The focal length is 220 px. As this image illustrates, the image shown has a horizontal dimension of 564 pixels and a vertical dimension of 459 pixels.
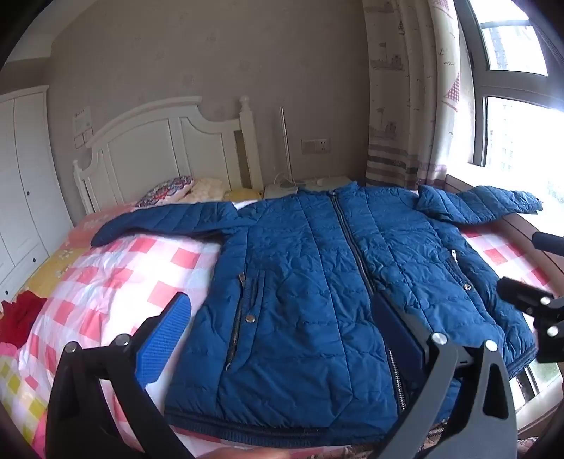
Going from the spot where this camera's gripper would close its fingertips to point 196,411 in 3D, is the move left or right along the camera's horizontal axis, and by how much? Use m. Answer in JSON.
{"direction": "left", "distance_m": 0.099}

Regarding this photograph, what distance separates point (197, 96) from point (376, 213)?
113.8cm

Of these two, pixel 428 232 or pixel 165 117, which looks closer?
pixel 428 232

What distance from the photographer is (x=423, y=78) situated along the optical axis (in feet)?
1.86

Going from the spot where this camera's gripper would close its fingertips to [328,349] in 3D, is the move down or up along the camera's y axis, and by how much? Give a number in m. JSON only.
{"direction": "down", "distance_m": 0.111}

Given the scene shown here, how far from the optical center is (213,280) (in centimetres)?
38.0

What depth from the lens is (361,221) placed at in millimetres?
487

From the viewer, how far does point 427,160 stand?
64.6cm

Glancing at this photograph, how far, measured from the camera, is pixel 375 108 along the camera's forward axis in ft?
2.99

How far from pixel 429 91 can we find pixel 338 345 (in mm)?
833

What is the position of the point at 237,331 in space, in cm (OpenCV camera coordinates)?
(-6.3, 13.8, 28.5)

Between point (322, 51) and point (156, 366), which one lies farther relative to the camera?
point (322, 51)

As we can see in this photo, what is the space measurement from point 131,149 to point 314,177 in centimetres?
120.6

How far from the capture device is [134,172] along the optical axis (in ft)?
3.80

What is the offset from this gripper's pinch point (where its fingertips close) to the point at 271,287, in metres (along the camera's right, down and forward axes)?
(-0.017, 0.052, 0.218)

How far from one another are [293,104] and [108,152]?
1.26m

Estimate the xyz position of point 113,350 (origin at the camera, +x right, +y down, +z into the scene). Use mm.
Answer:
(-68, 47, 59)

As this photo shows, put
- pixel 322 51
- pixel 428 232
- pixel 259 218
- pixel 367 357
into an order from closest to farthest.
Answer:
pixel 367 357 < pixel 428 232 < pixel 259 218 < pixel 322 51

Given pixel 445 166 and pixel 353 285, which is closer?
pixel 353 285

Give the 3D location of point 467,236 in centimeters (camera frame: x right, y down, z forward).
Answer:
(46.4, 0.6, 40.1)

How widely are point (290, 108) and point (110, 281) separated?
3.926 feet

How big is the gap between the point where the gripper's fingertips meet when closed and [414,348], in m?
0.09

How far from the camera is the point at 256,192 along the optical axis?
4.100ft

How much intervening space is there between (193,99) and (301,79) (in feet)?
2.07

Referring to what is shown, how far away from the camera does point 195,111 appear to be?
104.3 centimetres

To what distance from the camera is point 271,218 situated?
1.773 ft

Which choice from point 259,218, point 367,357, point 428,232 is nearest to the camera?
point 367,357
